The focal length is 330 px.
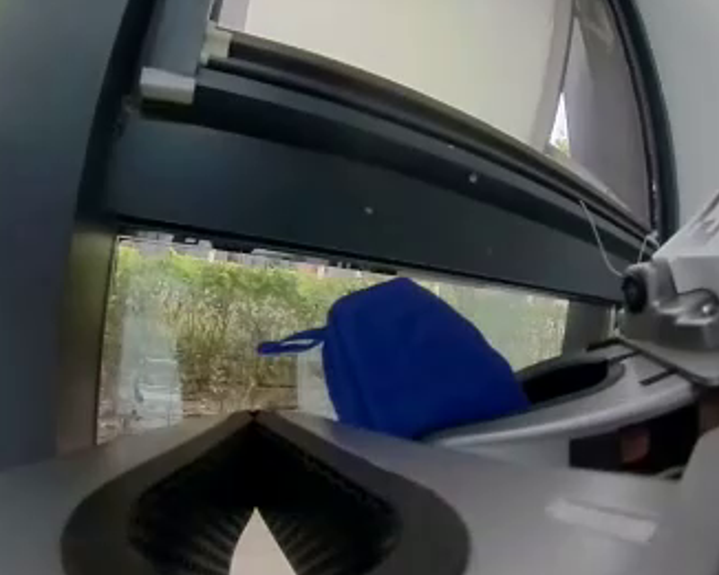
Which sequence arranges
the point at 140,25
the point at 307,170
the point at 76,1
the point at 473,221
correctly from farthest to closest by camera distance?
the point at 473,221, the point at 307,170, the point at 140,25, the point at 76,1

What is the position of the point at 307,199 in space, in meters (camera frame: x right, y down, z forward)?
(-0.033, -0.058, 0.213)

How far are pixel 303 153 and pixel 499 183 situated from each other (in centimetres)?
17.8

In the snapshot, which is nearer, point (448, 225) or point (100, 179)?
point (100, 179)

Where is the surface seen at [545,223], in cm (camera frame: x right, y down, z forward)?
(20.6, -6.5, 36.1)

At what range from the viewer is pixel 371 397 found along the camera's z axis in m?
0.14

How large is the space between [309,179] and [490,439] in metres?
0.18

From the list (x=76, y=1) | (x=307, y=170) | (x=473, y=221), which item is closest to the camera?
(x=76, y=1)

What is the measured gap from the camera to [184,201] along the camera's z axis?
171mm

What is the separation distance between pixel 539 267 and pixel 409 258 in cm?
18.6

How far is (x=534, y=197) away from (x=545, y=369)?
0.682 ft

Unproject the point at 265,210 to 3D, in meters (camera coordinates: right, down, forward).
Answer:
(-0.057, -0.049, 0.199)

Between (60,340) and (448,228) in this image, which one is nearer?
(60,340)

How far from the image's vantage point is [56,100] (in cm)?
9.5

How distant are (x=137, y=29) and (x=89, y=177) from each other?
0.09 metres

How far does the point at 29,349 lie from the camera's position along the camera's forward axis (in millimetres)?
102

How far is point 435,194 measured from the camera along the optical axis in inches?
10.72

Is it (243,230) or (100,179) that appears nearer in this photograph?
(100,179)

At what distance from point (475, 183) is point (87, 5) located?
299 mm

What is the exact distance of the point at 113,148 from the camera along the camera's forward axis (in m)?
0.14

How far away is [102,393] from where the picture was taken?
22.1cm

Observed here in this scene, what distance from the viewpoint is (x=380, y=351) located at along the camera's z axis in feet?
0.49

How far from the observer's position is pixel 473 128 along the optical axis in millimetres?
276
